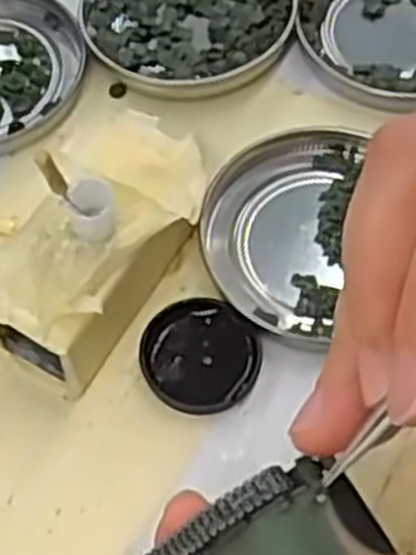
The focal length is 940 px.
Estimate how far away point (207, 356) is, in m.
0.280
